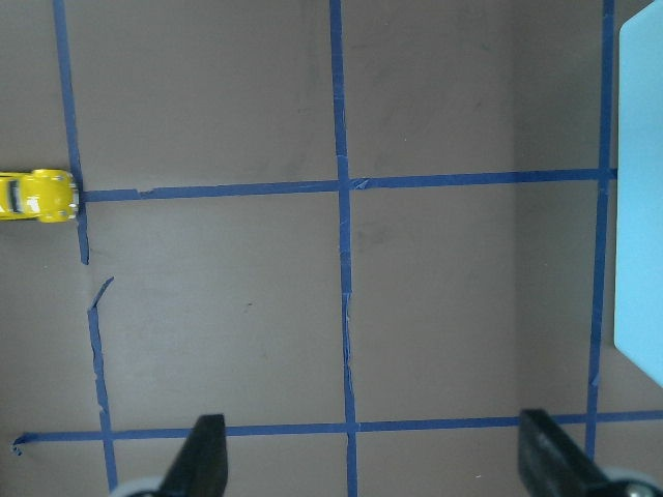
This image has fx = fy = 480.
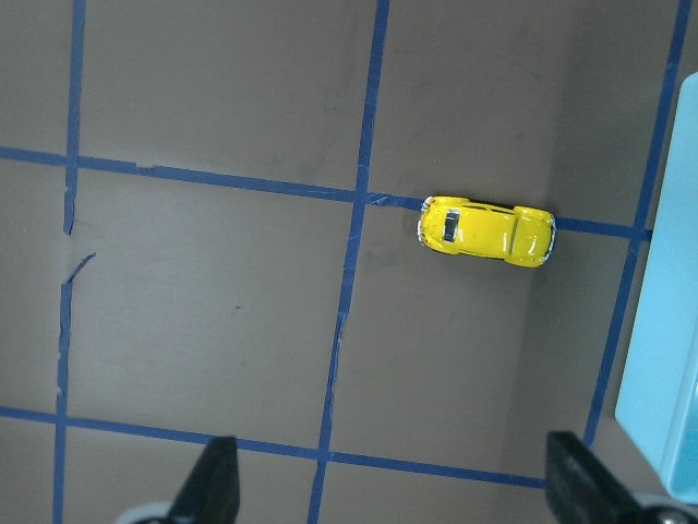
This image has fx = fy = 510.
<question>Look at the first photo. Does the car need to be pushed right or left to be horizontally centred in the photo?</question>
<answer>right</answer>
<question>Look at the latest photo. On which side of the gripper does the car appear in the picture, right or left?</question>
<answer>right</answer>
